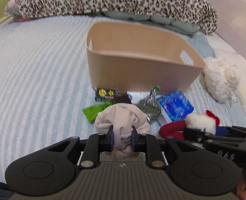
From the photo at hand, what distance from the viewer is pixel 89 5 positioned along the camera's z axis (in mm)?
505

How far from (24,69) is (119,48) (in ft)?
1.059

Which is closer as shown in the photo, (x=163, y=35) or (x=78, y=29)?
(x=163, y=35)

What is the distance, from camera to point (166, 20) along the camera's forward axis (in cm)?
63.4

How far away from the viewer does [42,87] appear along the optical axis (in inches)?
10.06

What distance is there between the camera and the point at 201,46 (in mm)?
608

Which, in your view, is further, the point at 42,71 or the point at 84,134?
the point at 42,71

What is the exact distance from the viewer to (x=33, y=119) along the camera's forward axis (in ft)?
0.678

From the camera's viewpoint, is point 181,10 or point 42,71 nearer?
point 42,71

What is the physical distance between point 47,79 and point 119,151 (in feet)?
0.872

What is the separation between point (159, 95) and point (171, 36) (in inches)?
8.99

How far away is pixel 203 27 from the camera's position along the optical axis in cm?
63.2

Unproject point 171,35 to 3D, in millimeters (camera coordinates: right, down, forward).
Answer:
(171, -226, 352)

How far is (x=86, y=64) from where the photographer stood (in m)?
0.328

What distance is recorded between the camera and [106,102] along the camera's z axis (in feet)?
0.871

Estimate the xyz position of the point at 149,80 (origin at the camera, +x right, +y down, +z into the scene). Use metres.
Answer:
(0.057, -0.041, 0.256)

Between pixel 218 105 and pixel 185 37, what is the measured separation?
1.770 ft
